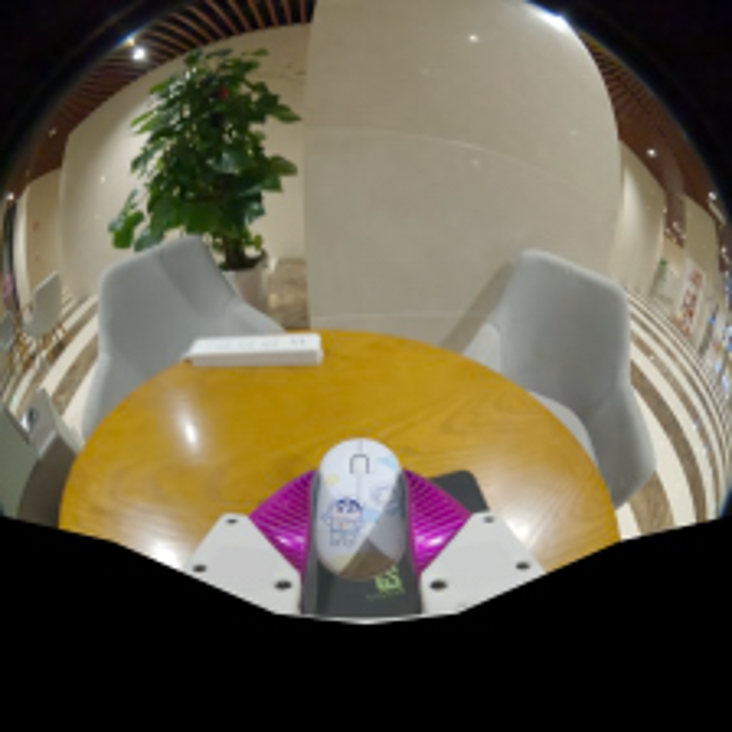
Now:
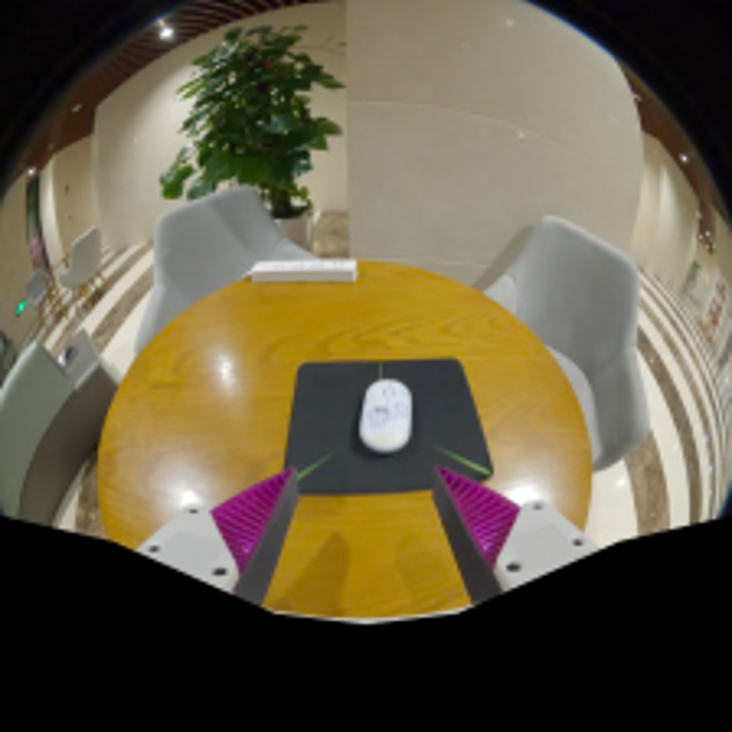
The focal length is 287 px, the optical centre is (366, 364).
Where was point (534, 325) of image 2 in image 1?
[520, 373]
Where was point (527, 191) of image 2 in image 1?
[504, 224]
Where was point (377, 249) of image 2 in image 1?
[340, 306]
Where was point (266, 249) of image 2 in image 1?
[216, 311]
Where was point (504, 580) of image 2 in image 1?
on the gripper
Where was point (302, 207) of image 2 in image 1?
[256, 257]
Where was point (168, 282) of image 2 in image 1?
[113, 351]
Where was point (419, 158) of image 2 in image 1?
[386, 195]
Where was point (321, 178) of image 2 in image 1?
[276, 223]
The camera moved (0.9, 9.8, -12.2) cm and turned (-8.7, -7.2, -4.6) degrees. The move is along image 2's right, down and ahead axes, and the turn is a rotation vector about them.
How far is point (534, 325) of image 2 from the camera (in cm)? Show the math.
In image 1: (520, 373)
Lens distortion: too large to triangulate
Depth ≈ 93.9 cm
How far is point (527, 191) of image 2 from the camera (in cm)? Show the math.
In image 1: (504, 224)
Lens distortion: too large to triangulate
Depth ≈ 79.9 cm
